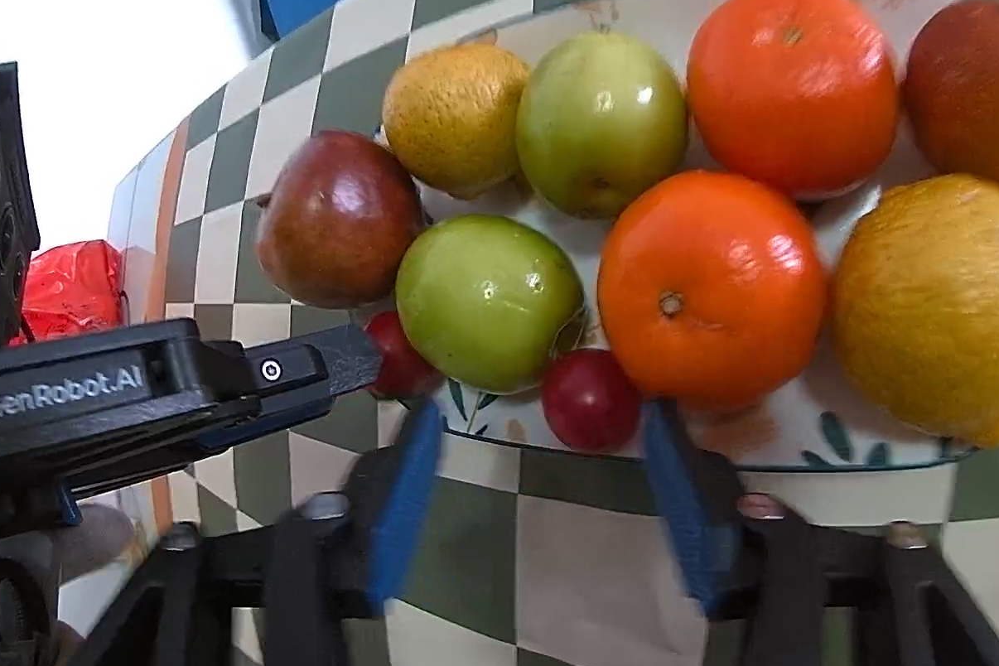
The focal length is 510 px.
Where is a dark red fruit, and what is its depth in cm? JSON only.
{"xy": [592, 403], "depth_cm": 13.6}
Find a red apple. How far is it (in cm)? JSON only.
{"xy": [339, 220], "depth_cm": 15.3}
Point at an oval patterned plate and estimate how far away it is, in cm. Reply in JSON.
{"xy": [813, 422], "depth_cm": 12.5}
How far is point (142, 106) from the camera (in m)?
0.643
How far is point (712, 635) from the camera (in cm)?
14.4
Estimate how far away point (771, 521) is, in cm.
7.1
